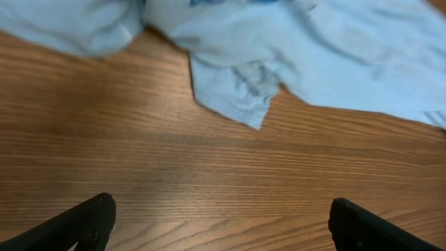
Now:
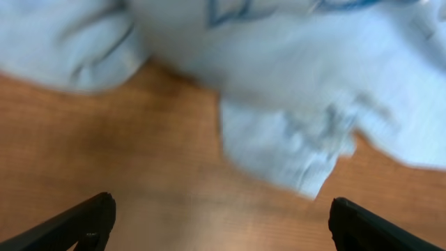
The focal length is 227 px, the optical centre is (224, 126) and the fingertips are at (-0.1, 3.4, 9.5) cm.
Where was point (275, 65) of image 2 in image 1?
[228, 32]
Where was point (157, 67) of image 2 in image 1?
[147, 37]
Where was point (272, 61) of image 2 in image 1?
[225, 29]
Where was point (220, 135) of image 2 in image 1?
[193, 86]
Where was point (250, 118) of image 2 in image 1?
[212, 73]
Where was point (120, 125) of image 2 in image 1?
[119, 80]
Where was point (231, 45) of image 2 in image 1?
[202, 19]
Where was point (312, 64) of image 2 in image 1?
[248, 32]
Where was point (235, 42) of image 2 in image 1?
[205, 17]
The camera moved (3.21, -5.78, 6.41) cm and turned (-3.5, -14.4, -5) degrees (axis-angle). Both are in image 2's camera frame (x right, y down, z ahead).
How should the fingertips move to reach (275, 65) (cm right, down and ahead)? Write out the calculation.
Same point in image 1: (228, 32)
Lens distortion: small
With the camera's turn undone = (228, 32) rotated by (3.5, 14.4, 5) degrees = (297, 14)
Shift in y = 14 − 65 = -51 px
Pixels from centre = 14 − 126 = -112 px
Depth = (focal length × move down − pixels from centre × move ahead) ÷ shift = (227 × (-5.78) − (-112) × 6.41) ÷ (-51) = (-1312.06 − (-717.92)) ÷ (-51) = -594.14 ÷ (-51) = 11.6 cm
Right of the camera = (x − centre x) × depth ÷ focal length = (275 − 224) × 11.6 ÷ 227 = 2.6 cm
Down from the camera = (y − centre y) × depth ÷ focal length = (65 − 126) × 11.6 ÷ 227 = -3.1 cm
From the fingertips = (right, down, depth) − fingertips = (2.6, -3.1, 11.6) − (-0.1, 3.4, 9.5) = (2.7, -6.5, 2.1) cm
Would the fingertips close on that exact spot? no
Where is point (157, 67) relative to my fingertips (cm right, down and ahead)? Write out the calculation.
Same point in image 1: (147, 37)
Lens distortion: small
With the camera's turn undone = (147, 37) rotated by (3.5, 14.4, 5) degrees = (214, 21)
Shift in x = 214 − 157 = 57 px
Pixels from centre = 214 − 224 = -10 px
Depth = (focal length × move right − pixels from centre × move ahead) ÷ shift = (227 × 3.21 − (-10) × 6.41) ÷ 57 = (728.67 − (-64.1)) ÷ 57 = 792.77 ÷ 57 = 13.9 cm
Right of the camera = (x − centre x) × depth ÷ focal length = (157 − 224) × 13.9 ÷ 227 = -4.1 cm
Down from the camera = (y − centre y) × depth ÷ focal length = (67 − 126) × 13.9 ÷ 227 = -3.6 cm
From the fingertips = (right, down, depth) − fingertips = (-4.1, -3.6, 13.9) − (-0.1, 3.4, 9.5) = (-4.0, -7.0, 4.4) cm
Would the fingertips close on that exact spot? no
